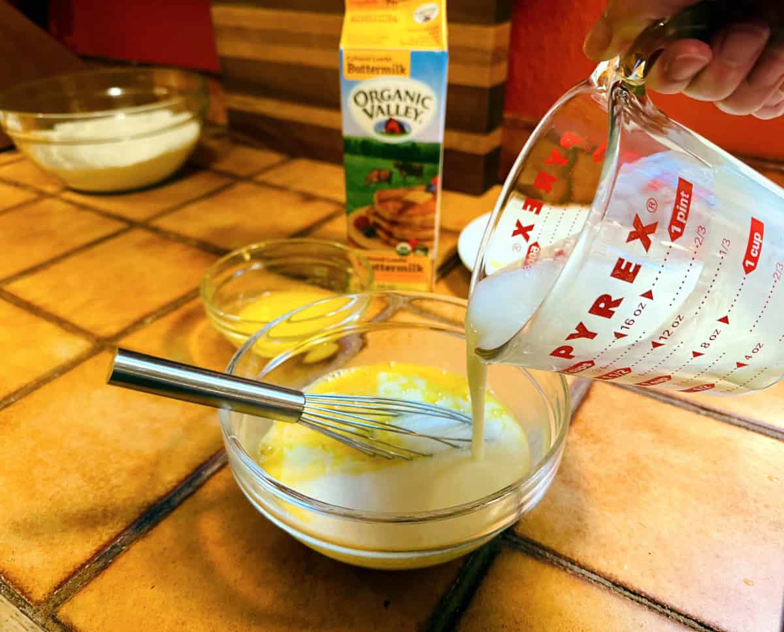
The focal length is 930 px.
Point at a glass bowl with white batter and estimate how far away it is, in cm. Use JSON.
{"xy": [383, 487], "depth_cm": 52.5}
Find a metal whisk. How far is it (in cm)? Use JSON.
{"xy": [285, 405], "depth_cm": 50.3}
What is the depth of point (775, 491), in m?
0.56
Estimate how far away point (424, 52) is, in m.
0.67
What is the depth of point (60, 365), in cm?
66.3
